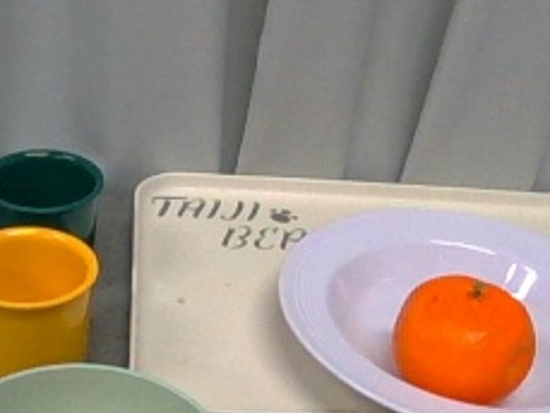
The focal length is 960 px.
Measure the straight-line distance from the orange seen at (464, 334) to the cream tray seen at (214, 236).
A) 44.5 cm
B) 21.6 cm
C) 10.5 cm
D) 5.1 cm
B) 21.6 cm
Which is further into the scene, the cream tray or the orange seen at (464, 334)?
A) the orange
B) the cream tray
B) the cream tray
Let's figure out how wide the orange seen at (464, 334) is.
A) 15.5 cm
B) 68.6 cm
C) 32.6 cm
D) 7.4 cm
D) 7.4 cm
